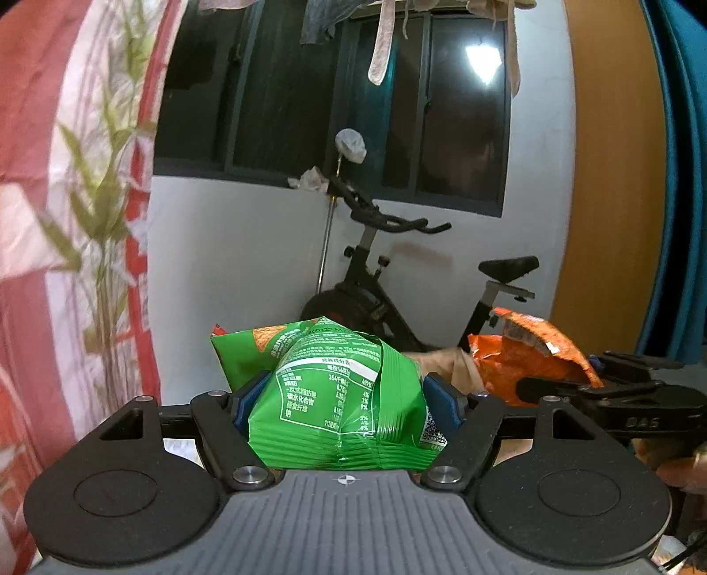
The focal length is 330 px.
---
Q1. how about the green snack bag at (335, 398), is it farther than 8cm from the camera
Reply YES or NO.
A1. YES

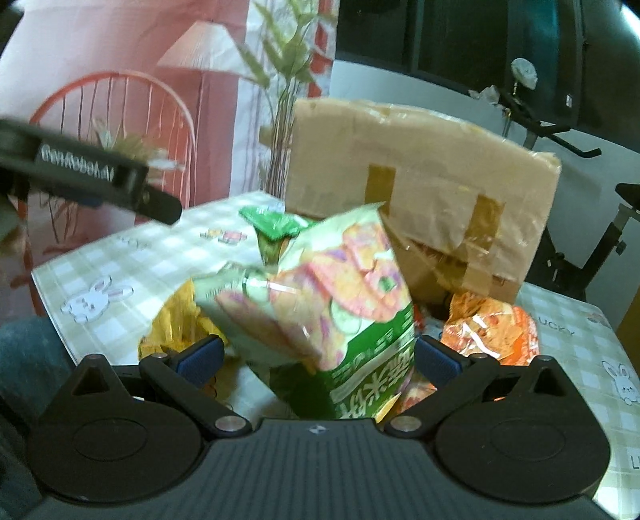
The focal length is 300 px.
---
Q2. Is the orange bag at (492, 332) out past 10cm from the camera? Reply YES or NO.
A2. YES

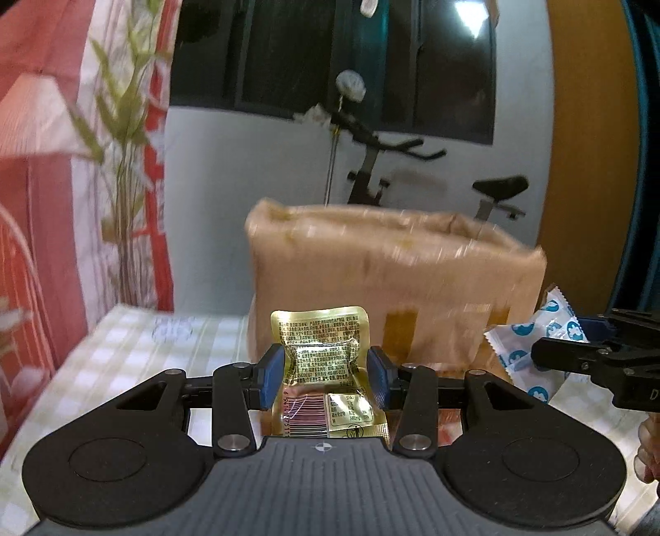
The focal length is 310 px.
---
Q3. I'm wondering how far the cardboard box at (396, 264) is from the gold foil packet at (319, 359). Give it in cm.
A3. 11.3

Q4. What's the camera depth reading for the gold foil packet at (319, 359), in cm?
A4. 14.5

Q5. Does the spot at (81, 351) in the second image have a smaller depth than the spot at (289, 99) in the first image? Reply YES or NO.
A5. YES

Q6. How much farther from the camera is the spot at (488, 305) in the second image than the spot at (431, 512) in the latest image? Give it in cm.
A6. 18.6

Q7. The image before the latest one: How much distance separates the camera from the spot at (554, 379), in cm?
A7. 6.3

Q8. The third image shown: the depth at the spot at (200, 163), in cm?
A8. 106.8

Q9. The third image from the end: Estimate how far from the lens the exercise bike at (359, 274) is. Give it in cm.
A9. 142.8

